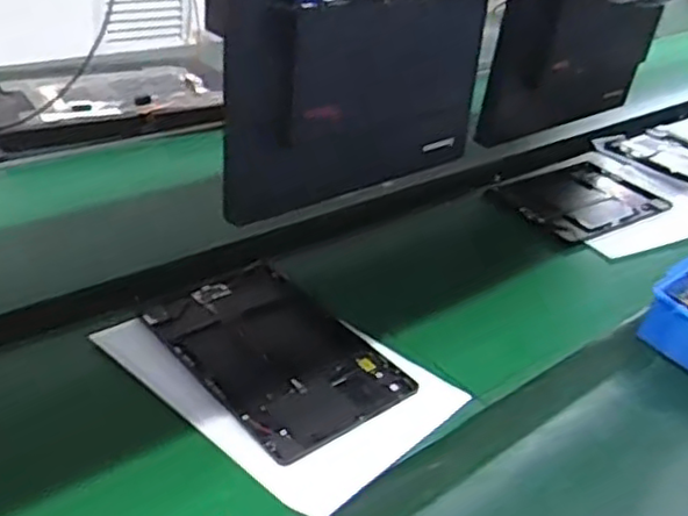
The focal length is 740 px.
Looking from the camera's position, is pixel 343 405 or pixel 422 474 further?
pixel 343 405

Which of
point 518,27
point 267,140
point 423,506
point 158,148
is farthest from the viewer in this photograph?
point 158,148

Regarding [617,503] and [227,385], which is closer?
[617,503]

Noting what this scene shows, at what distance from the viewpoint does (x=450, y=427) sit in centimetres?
62.7

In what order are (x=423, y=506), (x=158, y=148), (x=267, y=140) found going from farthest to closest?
(x=158, y=148) → (x=267, y=140) → (x=423, y=506)

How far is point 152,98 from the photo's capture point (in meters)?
1.133

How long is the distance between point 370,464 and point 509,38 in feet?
2.053

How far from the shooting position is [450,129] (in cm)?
94.0

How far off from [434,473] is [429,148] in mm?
464

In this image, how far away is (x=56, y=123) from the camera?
1066 millimetres

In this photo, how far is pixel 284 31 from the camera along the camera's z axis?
713 mm

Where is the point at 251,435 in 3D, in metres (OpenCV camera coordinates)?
(-0.075, 0.144, 0.604)

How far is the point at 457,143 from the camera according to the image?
37.82 inches

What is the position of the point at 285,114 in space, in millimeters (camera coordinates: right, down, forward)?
(-60, -146, 757)

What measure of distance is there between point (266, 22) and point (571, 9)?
1.440ft

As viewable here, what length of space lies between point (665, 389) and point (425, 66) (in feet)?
1.426

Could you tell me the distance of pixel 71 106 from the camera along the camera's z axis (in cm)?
107.2

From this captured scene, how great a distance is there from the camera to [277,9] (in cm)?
70.2

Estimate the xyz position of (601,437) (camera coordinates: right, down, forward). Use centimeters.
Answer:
(21.6, 15.1, 62.1)

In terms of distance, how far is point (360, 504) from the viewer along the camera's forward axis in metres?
0.546

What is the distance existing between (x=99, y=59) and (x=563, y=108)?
2.753 feet

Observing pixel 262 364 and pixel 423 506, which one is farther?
pixel 262 364

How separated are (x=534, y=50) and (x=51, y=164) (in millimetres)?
754
